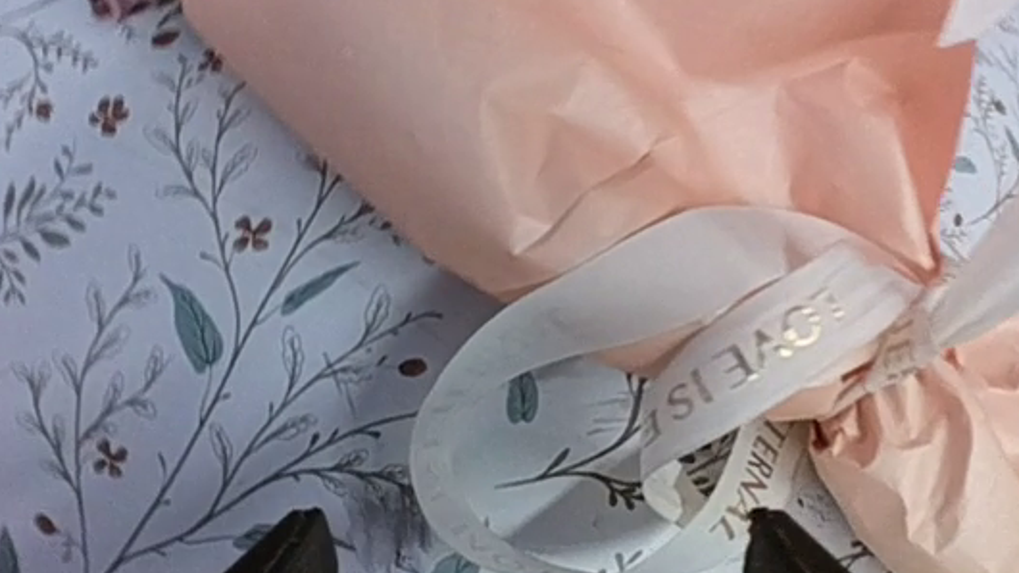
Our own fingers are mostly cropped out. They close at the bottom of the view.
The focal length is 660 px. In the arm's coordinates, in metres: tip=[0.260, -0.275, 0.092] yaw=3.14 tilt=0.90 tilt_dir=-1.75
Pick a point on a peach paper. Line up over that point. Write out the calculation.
Peach paper: at (564, 4)
Where the gripper would land: (474, 526)
Offset right in the image ≈ 0.012 m
Offset up in the image ≈ 0.128 m
Image right, in the arm's axes = (cos(yaw), sin(yaw)) = (cos(3.14), sin(3.14)) = (-1.000, 0.002)
Image up, in the arm's axes = (-sin(yaw), cos(yaw)) = (-0.002, -1.000)
Move = offset right · image right + offset up · image up = 0.012 · (-1.000, 0.002) + 0.128 · (-0.002, -1.000) = (-0.012, -0.128) m
Goal = tip + move = (0.260, -0.275) + (-0.012, -0.128) = (0.248, -0.403) m
Distance to move = √((-0.012)² + (-0.128)²) = 0.129 m
Lined up before the move (within 0.02 m)? 0.129 ≥ 0.02, so no
